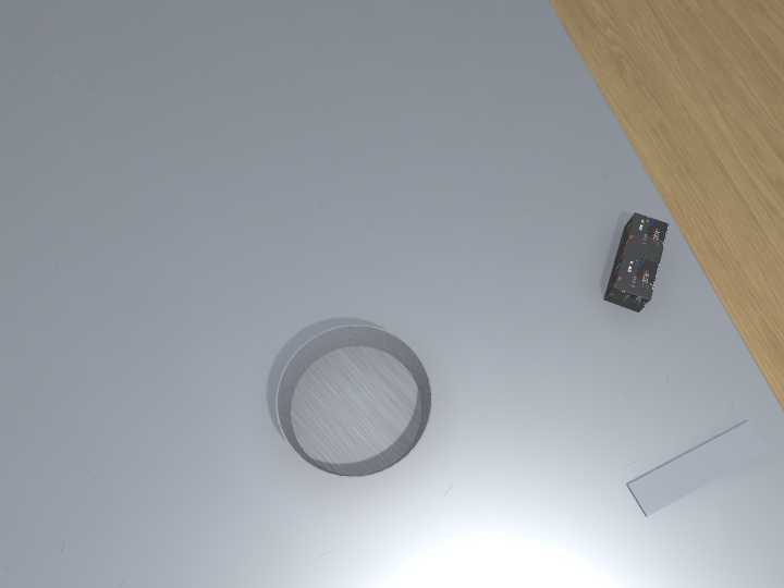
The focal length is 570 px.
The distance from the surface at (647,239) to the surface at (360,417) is 13 inches.
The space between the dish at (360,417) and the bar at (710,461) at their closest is 7 inches.
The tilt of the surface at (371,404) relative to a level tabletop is 0 degrees.
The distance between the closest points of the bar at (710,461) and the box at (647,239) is 5 inches.
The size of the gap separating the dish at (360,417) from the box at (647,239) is 8 inches.
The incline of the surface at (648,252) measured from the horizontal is 0 degrees.
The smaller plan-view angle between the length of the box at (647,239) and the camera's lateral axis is 67 degrees.
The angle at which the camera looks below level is 64 degrees.
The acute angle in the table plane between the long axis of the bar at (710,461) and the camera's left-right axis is 25 degrees.
